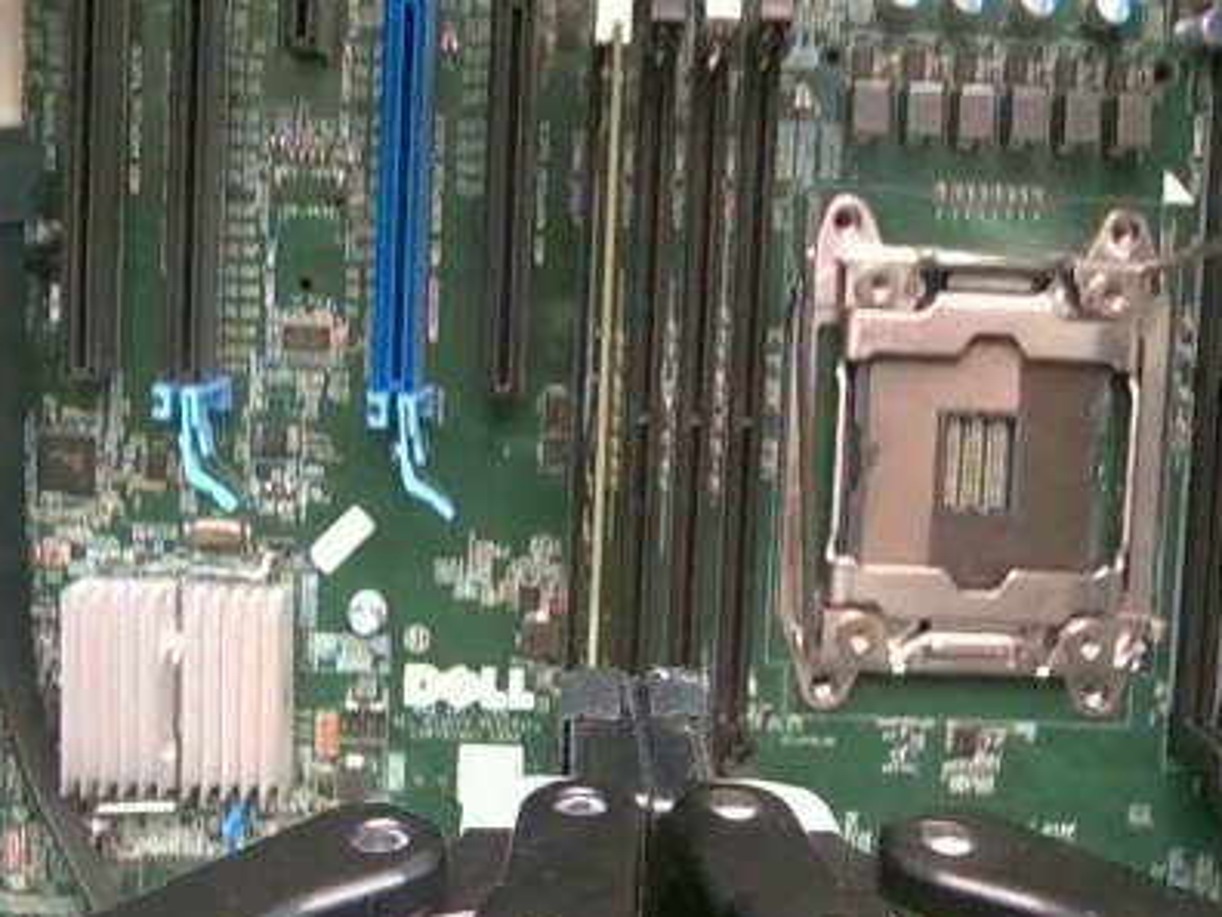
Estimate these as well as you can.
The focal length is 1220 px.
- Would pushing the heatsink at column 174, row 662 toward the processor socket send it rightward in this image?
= yes
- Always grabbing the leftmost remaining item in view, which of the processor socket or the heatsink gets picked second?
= the processor socket
